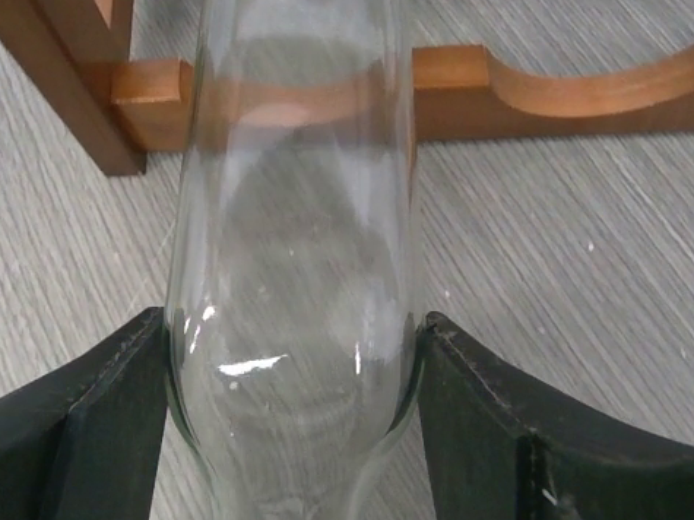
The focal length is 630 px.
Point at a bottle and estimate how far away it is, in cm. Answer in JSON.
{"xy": [291, 276], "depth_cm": 14.1}
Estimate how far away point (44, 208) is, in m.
0.231
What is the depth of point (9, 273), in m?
0.223
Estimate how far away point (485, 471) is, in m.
0.083
